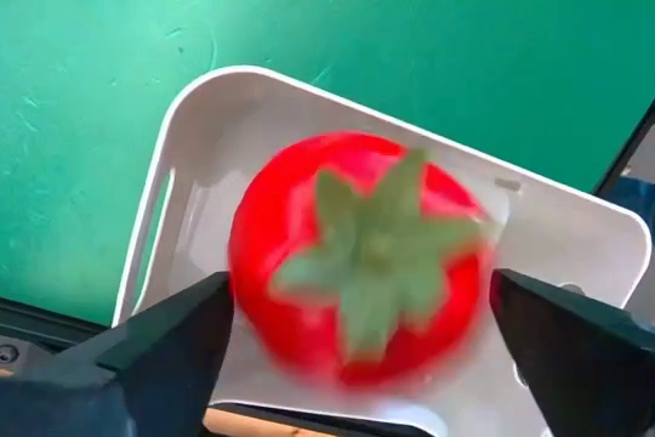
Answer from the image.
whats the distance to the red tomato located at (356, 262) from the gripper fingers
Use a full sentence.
The distance from the fingertips to the red tomato located at (356, 262) is 0.9 centimetres.
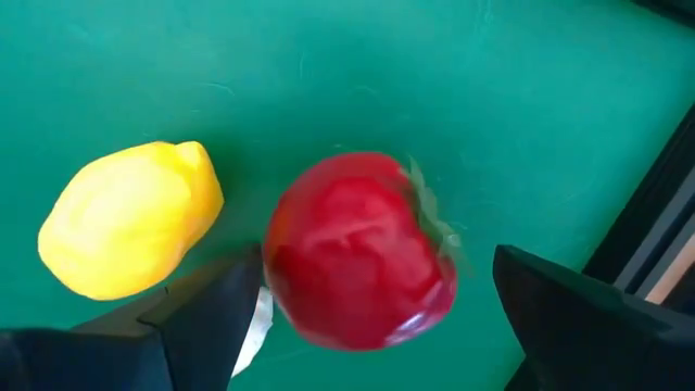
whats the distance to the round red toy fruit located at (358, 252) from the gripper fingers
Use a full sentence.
The distance from the fingertips to the round red toy fruit located at (358, 252) is 1.2 centimetres.
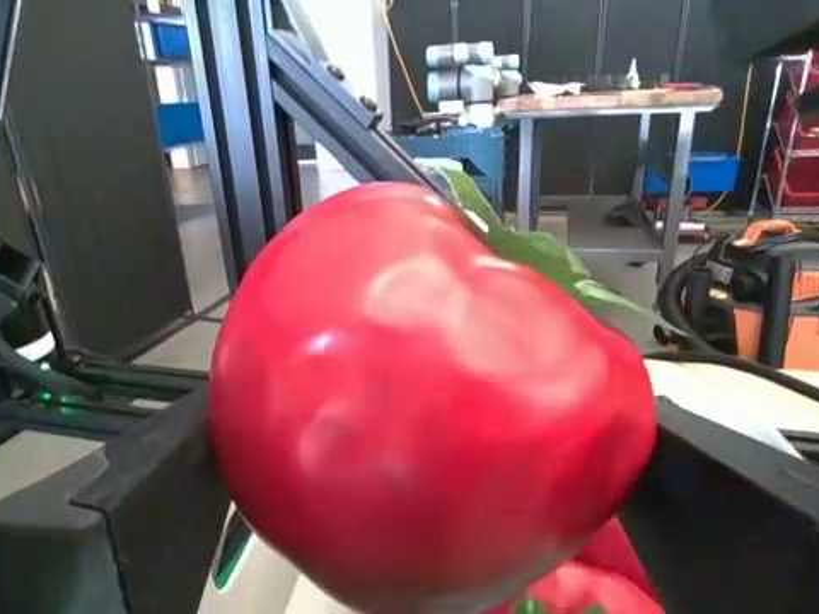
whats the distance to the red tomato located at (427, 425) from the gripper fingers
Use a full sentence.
The distance from the fingertips to the red tomato located at (427, 425) is 3.9 centimetres.
